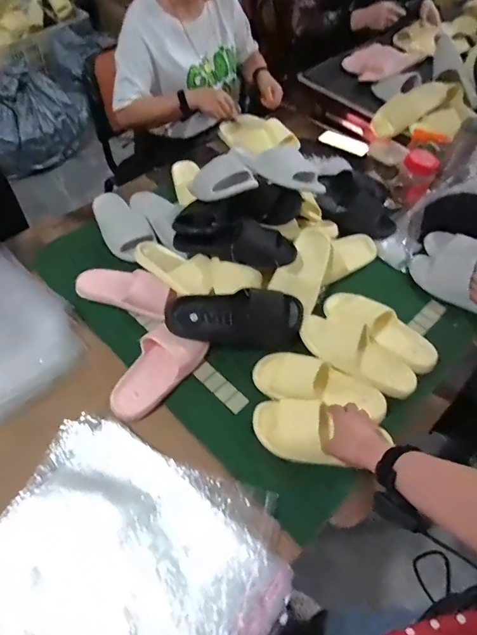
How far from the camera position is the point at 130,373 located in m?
0.834

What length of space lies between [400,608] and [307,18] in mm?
2101

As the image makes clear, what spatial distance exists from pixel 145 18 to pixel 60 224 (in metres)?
0.682

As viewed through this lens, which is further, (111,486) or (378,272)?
(378,272)

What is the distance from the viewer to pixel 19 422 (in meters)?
0.778

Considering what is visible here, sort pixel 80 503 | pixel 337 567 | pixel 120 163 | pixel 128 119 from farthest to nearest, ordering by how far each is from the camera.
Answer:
pixel 120 163 > pixel 128 119 > pixel 337 567 > pixel 80 503

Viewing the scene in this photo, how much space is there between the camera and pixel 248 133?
1.353 metres

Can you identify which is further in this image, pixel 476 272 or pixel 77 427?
pixel 476 272

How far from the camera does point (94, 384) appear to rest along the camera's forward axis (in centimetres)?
83.0

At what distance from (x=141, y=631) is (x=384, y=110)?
1458 millimetres

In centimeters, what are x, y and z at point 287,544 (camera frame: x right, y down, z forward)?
(7.7, 36.2, 68.2)

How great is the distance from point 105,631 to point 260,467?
34.1 centimetres

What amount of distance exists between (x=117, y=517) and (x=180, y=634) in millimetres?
184

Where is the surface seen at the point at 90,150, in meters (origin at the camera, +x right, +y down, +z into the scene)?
(-0.875, -0.987, 2.528)

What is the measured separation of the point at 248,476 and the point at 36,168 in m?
2.295

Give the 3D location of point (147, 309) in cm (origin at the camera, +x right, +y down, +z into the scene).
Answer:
(-19.3, -1.7, 90.8)

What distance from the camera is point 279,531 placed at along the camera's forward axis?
2.241ft

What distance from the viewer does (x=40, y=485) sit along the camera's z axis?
69.4 cm

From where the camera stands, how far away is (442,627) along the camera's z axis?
431mm

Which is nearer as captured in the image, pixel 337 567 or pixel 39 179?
pixel 337 567

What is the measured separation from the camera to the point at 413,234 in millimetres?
1210

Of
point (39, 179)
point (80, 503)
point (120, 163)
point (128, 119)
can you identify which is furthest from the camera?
point (39, 179)

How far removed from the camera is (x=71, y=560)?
64.2cm
